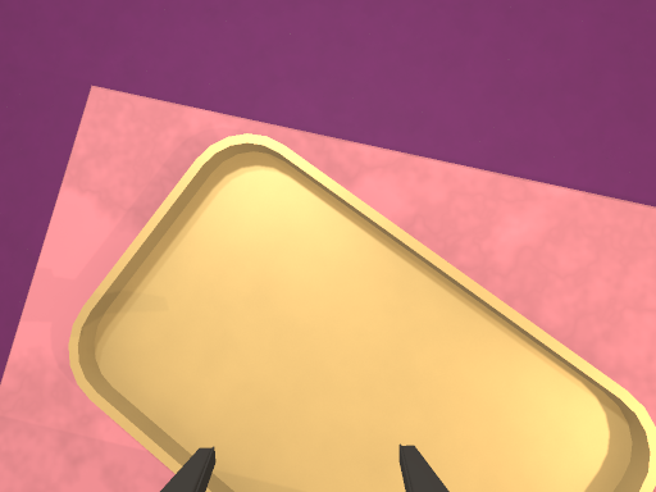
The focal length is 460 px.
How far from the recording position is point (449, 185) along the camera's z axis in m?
0.293

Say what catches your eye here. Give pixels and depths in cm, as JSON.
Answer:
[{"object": "tray", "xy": [336, 349], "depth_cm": 28.5}]

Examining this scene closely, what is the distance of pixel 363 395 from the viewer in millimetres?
281

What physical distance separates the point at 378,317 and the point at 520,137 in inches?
34.89

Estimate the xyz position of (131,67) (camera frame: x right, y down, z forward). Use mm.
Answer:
(-477, -434, 1123)

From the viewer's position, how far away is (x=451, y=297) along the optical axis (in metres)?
0.283

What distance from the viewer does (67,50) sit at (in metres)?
1.143

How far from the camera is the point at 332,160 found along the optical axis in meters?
0.301

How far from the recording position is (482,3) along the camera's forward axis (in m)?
1.066

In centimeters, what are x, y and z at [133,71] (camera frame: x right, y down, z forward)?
(-47.0, -42.4, 112.2)

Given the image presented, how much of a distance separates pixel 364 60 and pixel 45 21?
80.6 centimetres

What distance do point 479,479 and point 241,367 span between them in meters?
0.156

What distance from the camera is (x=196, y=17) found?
112.3 centimetres

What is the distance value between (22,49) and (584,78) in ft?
4.405

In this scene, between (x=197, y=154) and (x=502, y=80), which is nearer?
(x=197, y=154)

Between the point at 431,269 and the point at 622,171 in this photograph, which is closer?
the point at 431,269

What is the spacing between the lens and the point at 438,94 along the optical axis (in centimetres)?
105.2

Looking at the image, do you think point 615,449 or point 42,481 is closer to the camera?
point 615,449
